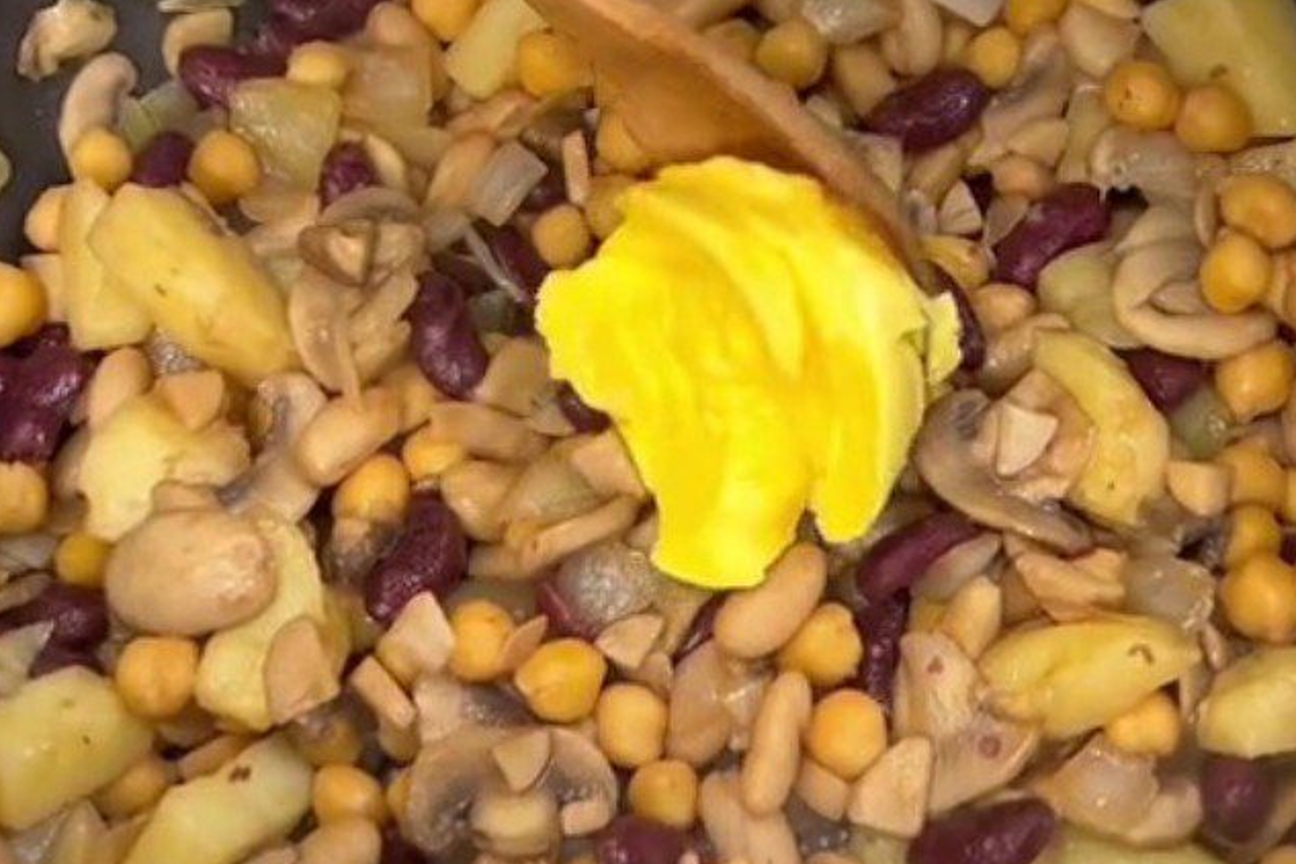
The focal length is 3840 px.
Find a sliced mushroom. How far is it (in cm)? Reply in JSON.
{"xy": [957, 723], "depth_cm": 44.4}
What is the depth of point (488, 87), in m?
0.501
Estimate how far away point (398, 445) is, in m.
0.476
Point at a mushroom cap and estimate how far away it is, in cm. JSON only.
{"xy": [981, 484], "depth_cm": 45.5}
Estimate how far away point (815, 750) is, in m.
0.446
